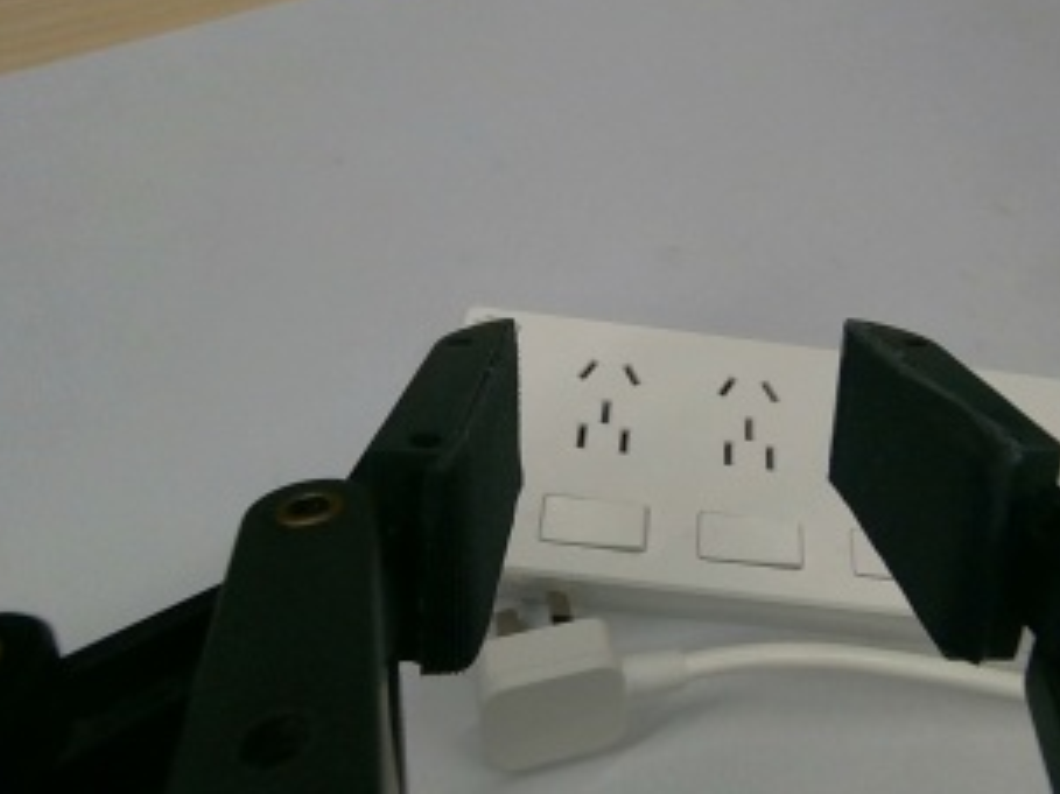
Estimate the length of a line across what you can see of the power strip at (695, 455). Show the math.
Physical span ~ 8.6 cm
Edges: (678, 611), (708, 337)
Span in the image = sqrt((708 - 678)**2 + (611 - 337)**2) = 276 px
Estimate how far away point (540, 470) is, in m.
0.22
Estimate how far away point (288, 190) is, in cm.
29.8
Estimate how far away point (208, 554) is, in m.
0.22
